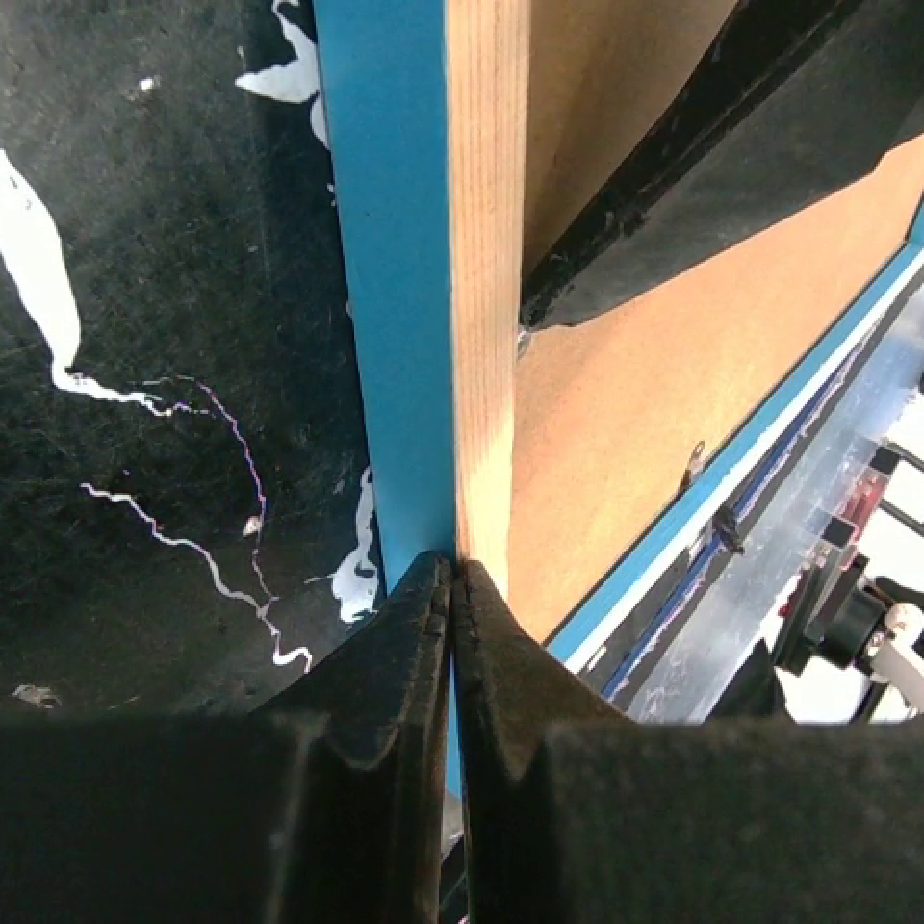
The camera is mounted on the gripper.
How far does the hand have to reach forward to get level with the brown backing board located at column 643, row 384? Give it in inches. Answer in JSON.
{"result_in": 2.7}
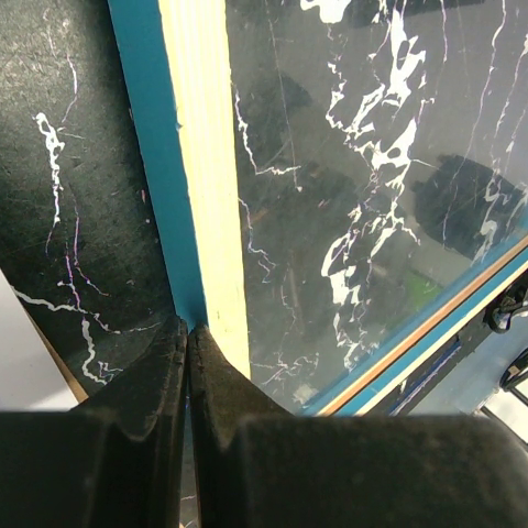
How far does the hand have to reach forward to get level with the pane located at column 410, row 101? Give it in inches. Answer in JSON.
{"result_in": 3.3}
